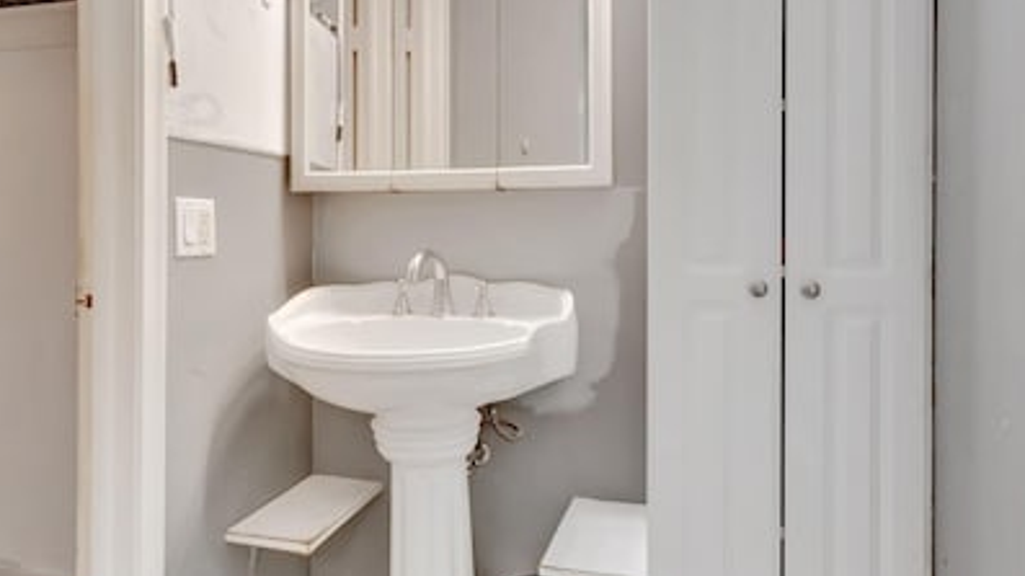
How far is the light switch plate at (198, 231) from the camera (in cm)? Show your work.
Opposite edges: (194, 197), (194, 258)
Actual size ≈ 12.5 cm
Apparent size = 258 - 197 = 61 px
Focal length ≈ 710 px
Depth = focal length * actual size / apparent size = 710 * 12.5 / 61 = 145.5 cm
